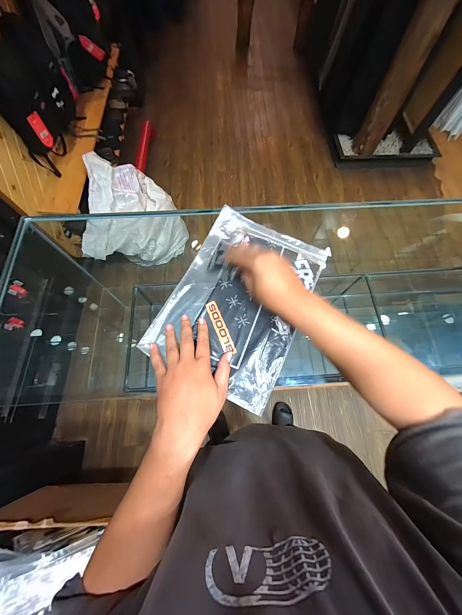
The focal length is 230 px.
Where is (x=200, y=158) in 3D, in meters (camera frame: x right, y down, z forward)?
(-0.319, -1.567, 2.384)

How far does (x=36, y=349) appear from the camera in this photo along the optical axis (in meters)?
1.304

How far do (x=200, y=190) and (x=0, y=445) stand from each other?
2.289m

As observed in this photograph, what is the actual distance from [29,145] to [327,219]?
7.712 ft

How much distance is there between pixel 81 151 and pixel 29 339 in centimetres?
117.6

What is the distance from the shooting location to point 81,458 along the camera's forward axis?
4.649ft

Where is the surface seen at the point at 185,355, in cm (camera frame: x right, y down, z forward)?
(-7.3, 7.7, 36.3)

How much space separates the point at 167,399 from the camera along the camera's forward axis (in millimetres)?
323

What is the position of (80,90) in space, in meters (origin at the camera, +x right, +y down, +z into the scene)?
(-1.059, -1.532, 1.598)

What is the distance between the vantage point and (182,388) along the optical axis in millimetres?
326

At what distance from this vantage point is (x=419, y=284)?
1640 millimetres

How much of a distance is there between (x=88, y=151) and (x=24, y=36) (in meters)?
0.473

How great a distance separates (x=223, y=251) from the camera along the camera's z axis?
1.498ft

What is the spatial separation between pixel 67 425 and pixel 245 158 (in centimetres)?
281.2

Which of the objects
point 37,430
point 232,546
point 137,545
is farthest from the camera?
point 37,430

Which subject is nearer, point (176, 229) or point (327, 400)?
point (327, 400)

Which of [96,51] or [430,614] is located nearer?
[430,614]

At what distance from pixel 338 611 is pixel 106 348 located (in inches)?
67.41

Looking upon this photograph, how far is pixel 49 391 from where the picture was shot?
4.610 ft

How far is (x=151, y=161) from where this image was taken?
2.288m

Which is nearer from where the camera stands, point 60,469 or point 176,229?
point 60,469

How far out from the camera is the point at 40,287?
51.49 inches

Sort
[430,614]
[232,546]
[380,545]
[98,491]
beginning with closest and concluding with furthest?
1. [430,614]
2. [380,545]
3. [232,546]
4. [98,491]
